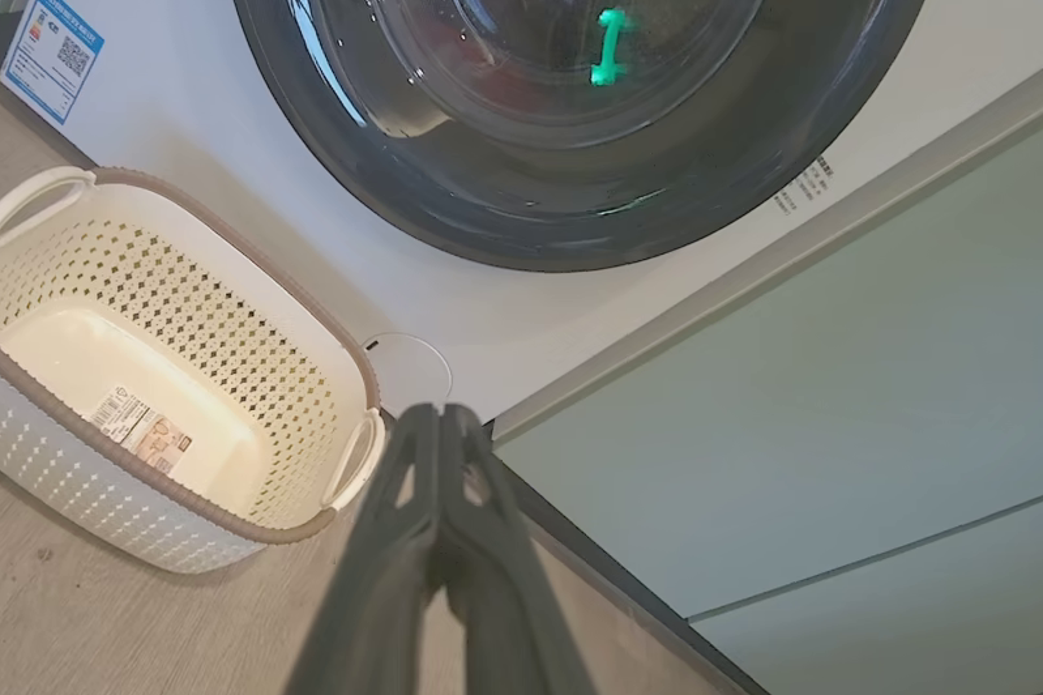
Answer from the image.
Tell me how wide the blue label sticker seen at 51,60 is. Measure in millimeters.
73

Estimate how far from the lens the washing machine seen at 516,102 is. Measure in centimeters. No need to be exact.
52

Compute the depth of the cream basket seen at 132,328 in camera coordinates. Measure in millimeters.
589

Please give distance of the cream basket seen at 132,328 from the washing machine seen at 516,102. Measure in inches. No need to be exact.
16

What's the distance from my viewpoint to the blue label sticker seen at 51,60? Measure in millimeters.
582

